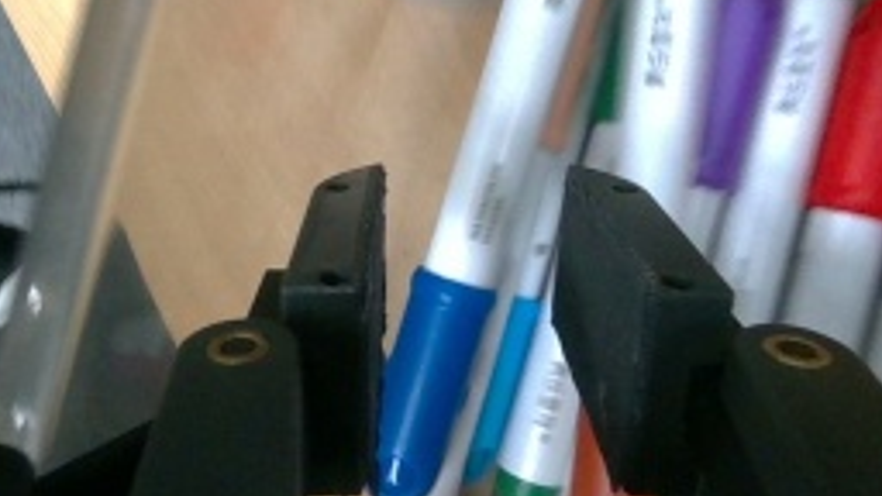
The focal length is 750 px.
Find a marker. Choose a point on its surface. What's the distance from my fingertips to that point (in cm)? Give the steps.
Where the fingertips would meet: pixel (457, 242), depth ~ 11.2 cm
Marker: pixel (456, 277), depth ~ 14.6 cm
Ahead = object depth - fingertip depth = 14.6 - 11.2 = 3.4 cm
Right of the fingertips ~ 0.2 cm
Down from the fingertips ~ 0.9 cm
Straight-line distance = sqrt(ahead**2 + right**2 + down**2) = sqrt(3.4**2 + 0.2**2 + 0.9**2) = 3.5 cm
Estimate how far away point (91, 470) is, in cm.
6.2
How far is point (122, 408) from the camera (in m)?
0.232
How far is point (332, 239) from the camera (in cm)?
8.4
